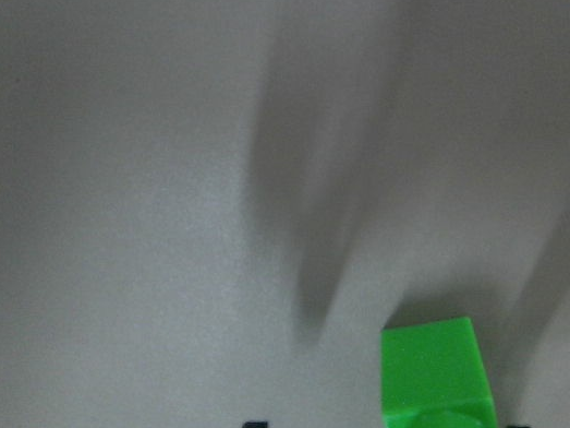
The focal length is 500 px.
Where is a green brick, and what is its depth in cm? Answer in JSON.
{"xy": [437, 370], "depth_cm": 15.5}
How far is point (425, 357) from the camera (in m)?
0.160
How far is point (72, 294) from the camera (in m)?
0.180
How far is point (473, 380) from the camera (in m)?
0.149
